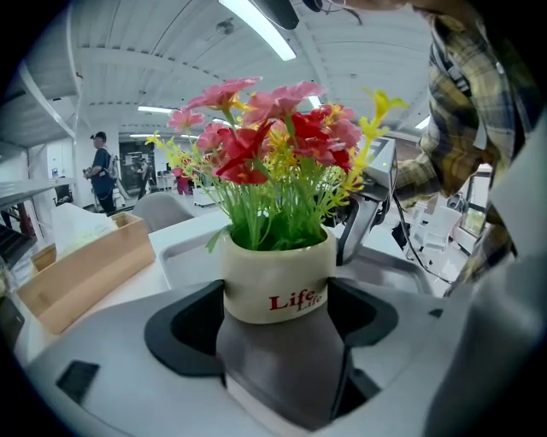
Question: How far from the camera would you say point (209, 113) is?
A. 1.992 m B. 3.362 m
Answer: B. 3.362 m

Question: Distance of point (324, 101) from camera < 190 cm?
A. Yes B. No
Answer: B. No

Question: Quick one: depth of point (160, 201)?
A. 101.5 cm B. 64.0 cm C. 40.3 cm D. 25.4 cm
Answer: B. 64.0 cm

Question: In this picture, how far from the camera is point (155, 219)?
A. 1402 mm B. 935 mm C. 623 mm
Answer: C. 623 mm

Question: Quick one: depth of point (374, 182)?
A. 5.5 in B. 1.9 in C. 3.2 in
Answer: A. 5.5 in

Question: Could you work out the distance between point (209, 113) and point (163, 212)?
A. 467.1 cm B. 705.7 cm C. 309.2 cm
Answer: A. 467.1 cm

